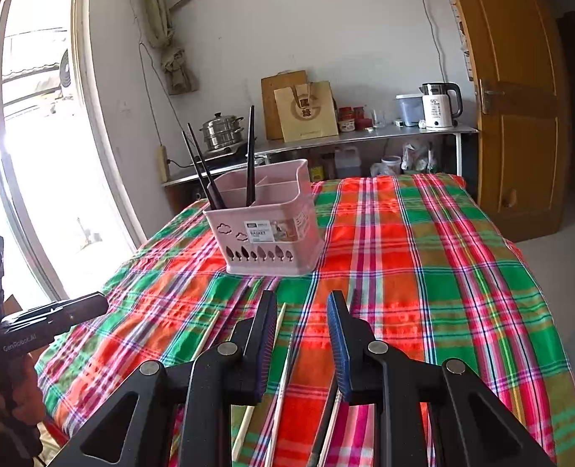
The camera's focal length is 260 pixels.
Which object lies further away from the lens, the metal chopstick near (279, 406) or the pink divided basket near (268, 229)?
pink divided basket
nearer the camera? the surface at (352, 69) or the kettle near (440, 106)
kettle near (440, 106)
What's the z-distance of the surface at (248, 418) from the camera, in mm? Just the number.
186
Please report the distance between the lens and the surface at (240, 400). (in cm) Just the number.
6.4
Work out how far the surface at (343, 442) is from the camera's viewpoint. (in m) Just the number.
0.149
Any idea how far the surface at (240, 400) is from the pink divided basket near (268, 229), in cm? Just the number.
28.0
